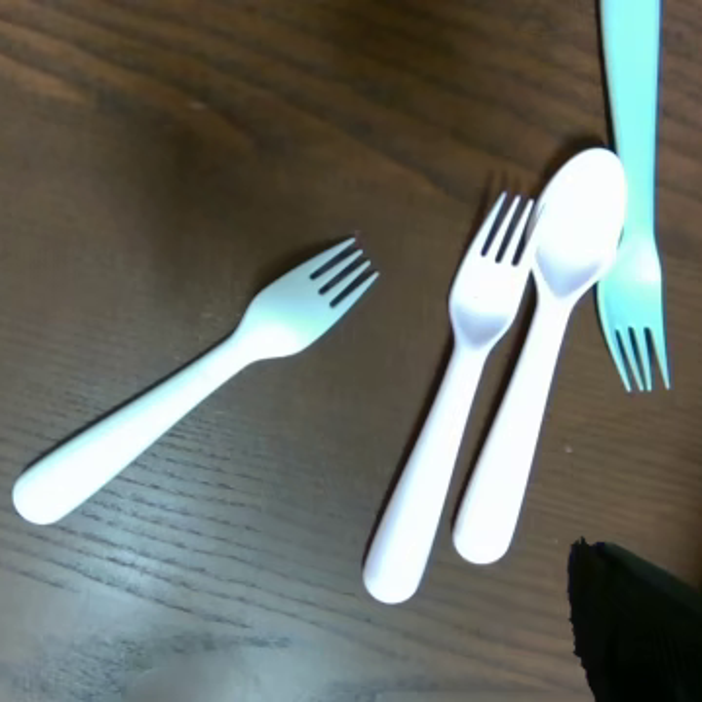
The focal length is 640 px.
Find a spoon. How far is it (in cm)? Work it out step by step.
Position in the image: (580, 223)
Edges: (490, 562), (597, 149)
Apparent span = √((597 - 490)² + (562 - 149)²) = 427 px
Real span ≈ 16.0 cm
Depth = focal length · real span / apparent span = 640 · 16.0 / 427 = 24.0 cm
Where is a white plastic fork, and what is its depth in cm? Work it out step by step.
Position in the image: (488, 285)
Edges: (376, 600), (520, 199)
Apparent span = √((520 - 376)² + (600 - 199)²) = 426 px
Real span ≈ 16.3 cm
Depth = focal length · real span / apparent span = 640 · 16.3 / 426 = 24.5 cm
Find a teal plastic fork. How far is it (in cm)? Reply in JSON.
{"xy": [632, 289], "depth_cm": 23.9}
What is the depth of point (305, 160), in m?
0.232
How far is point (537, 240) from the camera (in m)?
0.234
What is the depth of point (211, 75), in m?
0.227
